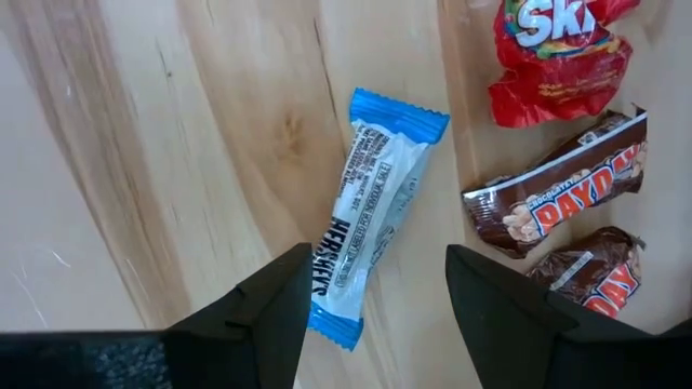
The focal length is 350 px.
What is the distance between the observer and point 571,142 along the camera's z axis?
146mm

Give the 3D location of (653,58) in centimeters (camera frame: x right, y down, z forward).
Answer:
(14.7, -6.7, 16.8)

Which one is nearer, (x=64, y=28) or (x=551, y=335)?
(x=551, y=335)

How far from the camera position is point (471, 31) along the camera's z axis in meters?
0.134

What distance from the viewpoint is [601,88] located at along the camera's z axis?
138mm

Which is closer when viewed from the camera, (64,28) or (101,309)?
(64,28)

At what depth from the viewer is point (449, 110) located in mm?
139

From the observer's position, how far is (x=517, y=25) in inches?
4.57

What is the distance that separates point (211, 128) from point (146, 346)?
9.0cm

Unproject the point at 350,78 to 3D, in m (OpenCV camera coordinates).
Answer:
(0.001, -0.042, 0.123)

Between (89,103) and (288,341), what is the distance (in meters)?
0.089

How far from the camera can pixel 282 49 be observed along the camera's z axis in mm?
114

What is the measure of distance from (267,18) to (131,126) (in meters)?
0.054

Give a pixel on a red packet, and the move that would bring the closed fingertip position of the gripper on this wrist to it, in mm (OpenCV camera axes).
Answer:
(557, 54), offset (61, -68, 8)

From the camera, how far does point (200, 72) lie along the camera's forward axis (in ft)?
0.354

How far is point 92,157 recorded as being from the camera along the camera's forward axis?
104 millimetres

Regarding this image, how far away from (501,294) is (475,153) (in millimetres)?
86
